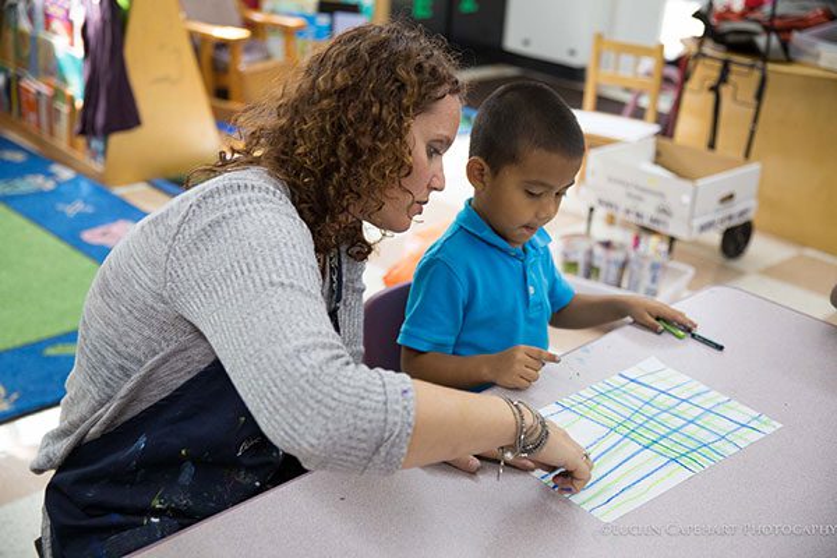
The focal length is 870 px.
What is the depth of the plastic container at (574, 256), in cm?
297.9
